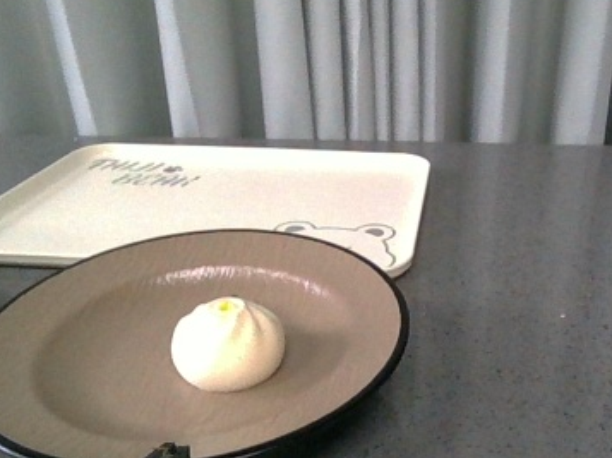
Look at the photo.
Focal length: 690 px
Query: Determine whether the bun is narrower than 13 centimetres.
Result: yes
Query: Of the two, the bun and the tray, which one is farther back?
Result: the tray
